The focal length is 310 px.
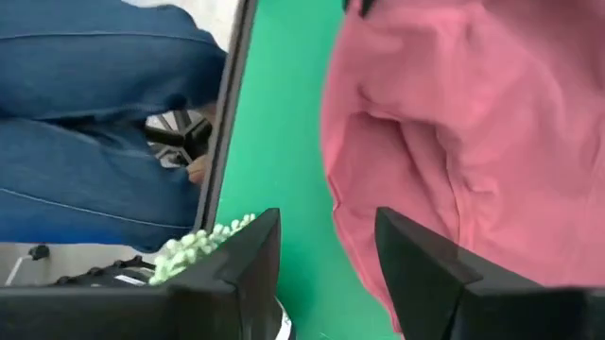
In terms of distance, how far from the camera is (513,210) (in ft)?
0.630

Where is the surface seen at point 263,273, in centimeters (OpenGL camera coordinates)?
(-1.0, -2.7, -7.9)

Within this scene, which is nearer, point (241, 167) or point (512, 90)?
point (512, 90)

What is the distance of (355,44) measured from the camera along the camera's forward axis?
0.147 m

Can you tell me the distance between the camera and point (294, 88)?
0.903ft

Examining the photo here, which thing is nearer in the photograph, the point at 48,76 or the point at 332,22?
the point at 332,22

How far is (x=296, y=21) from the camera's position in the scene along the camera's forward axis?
0.911ft

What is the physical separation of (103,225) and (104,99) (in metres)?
0.202

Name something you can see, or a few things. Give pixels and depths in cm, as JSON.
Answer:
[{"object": "pale green plant sprig", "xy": [194, 247], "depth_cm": 23.5}]

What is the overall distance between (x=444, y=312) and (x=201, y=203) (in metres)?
0.259

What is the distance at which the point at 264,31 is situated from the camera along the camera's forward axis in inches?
11.20

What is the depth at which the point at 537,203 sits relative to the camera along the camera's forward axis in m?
0.190

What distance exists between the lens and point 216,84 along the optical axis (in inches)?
20.98

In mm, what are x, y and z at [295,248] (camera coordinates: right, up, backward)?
(-7, -68, -268)

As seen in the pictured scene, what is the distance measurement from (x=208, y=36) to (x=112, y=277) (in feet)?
1.291

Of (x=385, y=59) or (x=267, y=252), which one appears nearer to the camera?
(x=267, y=252)

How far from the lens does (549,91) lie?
180 millimetres

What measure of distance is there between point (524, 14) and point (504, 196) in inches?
4.35
